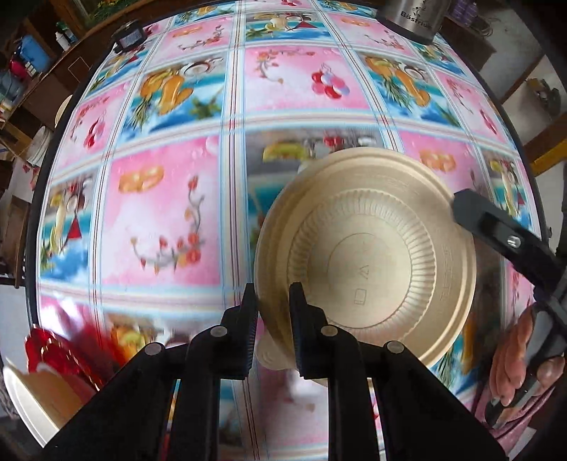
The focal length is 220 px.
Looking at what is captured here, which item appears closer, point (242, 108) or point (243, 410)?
point (243, 410)

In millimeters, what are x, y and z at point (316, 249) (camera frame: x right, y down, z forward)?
(28, 11, 137)

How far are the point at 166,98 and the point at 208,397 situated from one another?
26.4cm

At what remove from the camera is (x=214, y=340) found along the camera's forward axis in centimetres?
7.2

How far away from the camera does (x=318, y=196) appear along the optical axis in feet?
0.422

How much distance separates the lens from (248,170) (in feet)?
0.546

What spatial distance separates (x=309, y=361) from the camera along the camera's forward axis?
66mm

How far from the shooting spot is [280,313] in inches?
4.46

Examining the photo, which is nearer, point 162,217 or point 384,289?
point 384,289

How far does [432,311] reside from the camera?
0.114 metres

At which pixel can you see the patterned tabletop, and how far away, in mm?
(159, 220), 161 mm

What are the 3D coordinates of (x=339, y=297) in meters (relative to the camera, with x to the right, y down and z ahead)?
(0.045, 0.044, 0.137)

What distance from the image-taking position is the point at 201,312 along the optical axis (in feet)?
0.479

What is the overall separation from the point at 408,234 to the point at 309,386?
0.132 meters

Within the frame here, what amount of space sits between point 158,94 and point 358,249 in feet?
0.866

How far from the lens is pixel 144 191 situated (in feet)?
0.548

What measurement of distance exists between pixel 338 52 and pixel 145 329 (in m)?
0.366

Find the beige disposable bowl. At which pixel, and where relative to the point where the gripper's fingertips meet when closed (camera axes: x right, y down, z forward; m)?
(368,248), offset (0.066, -0.024, 0.008)

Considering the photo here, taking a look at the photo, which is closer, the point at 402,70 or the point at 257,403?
the point at 257,403
